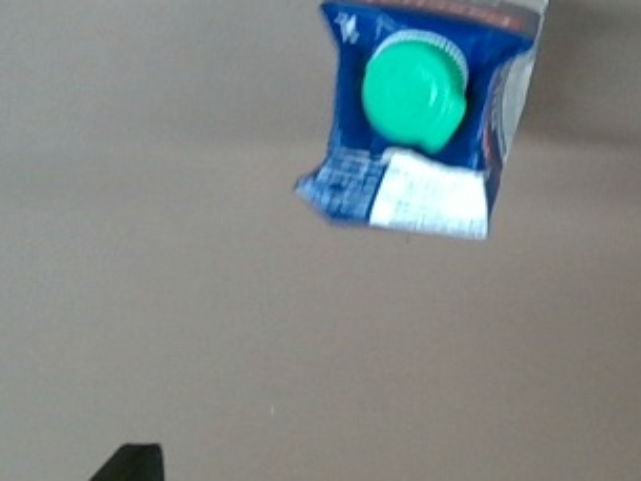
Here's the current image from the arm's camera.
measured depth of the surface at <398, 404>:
52.9 cm
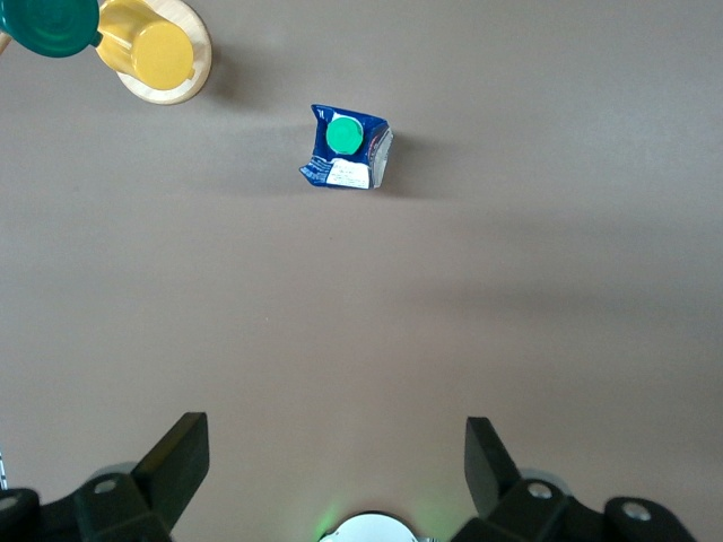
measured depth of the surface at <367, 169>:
39.3 cm
